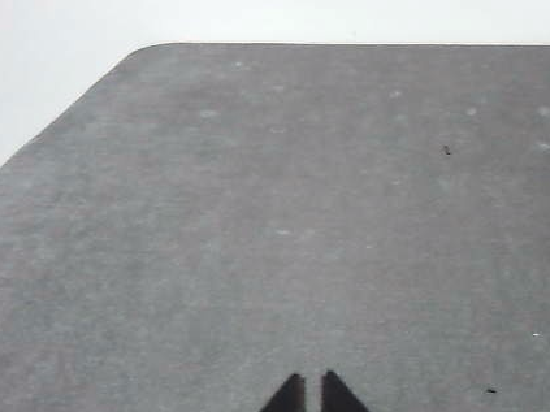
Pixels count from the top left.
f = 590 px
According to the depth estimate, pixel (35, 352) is 30 cm from the camera.
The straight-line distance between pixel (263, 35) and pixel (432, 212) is 41 cm.
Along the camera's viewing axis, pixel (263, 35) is 73 cm out.
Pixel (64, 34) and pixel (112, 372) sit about 57 cm from each other.
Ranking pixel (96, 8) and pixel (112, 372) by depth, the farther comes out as pixel (96, 8).
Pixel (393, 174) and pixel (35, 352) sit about 27 cm from each other.
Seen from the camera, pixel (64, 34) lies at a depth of 74 cm.
